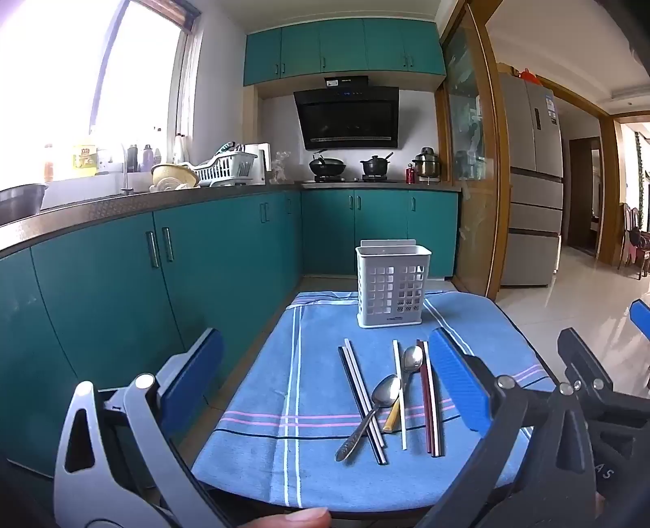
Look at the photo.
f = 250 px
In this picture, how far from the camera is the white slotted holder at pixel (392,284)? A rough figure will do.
Somewhere near 0.48 metres.
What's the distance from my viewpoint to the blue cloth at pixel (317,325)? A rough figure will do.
Roughly 0.52 metres from the viewpoint.
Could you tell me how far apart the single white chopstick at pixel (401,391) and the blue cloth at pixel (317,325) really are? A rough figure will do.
About 0.25 metres.
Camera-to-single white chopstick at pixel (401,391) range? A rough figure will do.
Roughly 0.31 metres.
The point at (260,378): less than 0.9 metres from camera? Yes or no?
yes
